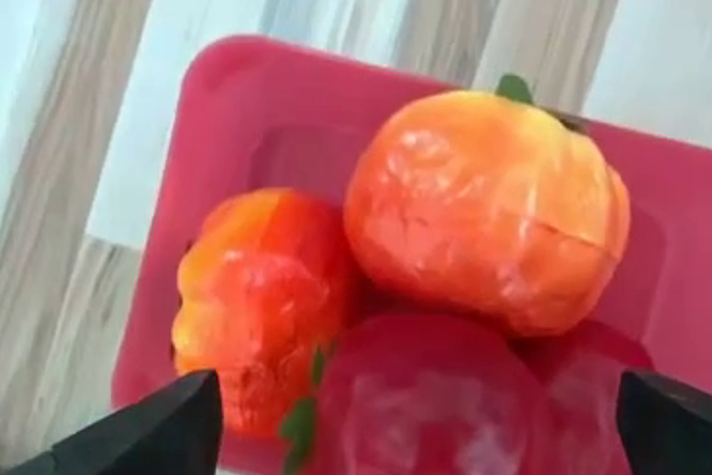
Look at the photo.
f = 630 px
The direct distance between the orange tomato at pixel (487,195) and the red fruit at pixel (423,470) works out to 3 in.
